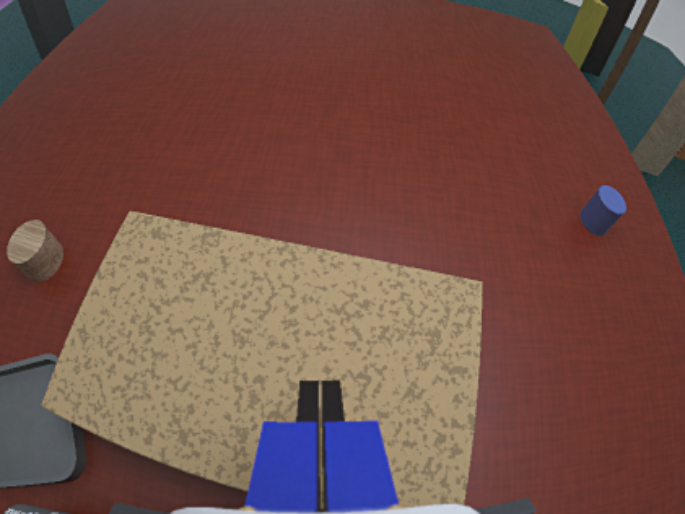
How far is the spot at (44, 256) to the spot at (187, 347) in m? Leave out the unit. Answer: 0.19
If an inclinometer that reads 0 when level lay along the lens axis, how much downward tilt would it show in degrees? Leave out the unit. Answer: 59
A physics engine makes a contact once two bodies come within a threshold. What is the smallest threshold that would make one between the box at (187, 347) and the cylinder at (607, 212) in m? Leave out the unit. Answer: 0.20
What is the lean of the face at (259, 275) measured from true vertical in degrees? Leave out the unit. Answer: 90
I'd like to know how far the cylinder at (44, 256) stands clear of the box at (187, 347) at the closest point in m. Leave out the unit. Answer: 0.09
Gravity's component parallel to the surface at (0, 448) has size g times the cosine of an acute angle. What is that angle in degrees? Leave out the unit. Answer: 90
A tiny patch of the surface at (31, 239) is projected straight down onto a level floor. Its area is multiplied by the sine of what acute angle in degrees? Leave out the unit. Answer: 90
